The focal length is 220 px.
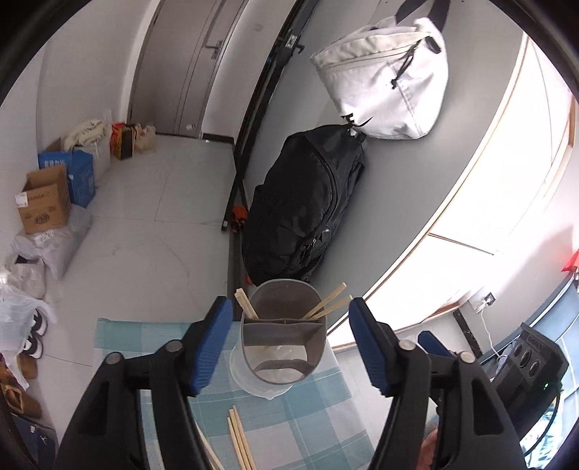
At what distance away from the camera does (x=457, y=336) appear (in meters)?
1.234

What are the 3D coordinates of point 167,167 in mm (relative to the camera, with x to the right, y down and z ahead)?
(-904, -596, 1411)

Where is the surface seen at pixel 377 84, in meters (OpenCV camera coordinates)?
(0.133, -0.245, 0.250)

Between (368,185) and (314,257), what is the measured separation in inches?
8.40

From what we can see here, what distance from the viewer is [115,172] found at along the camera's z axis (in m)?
1.140

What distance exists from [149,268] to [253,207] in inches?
21.87

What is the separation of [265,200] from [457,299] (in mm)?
1560

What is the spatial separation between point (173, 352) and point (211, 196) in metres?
1.392

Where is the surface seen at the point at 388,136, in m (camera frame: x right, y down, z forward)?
(0.189, -0.213, 0.359)

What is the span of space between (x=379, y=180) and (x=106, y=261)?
1.051m

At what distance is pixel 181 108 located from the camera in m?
1.719

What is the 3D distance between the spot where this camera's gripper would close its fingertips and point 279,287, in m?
0.143

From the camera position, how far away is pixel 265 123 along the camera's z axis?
1176 millimetres

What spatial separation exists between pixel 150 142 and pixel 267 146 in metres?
1.134

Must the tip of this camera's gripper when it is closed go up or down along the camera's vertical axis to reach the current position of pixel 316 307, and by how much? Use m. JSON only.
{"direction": "down", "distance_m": 0.042}

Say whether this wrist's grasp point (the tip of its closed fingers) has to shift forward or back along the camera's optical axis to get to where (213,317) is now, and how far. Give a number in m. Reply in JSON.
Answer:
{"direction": "back", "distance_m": 0.035}

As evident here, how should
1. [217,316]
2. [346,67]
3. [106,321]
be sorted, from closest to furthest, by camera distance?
[217,316], [346,67], [106,321]

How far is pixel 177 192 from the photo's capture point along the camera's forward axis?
124.8cm

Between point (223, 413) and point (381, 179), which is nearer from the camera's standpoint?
point (223, 413)

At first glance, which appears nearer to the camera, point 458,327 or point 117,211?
point 117,211

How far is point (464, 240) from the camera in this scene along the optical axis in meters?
0.453

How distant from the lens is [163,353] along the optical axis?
68mm

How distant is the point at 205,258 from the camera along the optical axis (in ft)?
3.213

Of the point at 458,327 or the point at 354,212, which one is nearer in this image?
the point at 354,212

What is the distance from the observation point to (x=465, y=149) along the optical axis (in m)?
0.244

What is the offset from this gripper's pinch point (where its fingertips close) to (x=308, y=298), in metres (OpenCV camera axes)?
(0.025, 0.032, 0.155)

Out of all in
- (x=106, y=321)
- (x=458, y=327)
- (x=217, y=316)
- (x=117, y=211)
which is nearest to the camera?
(x=217, y=316)
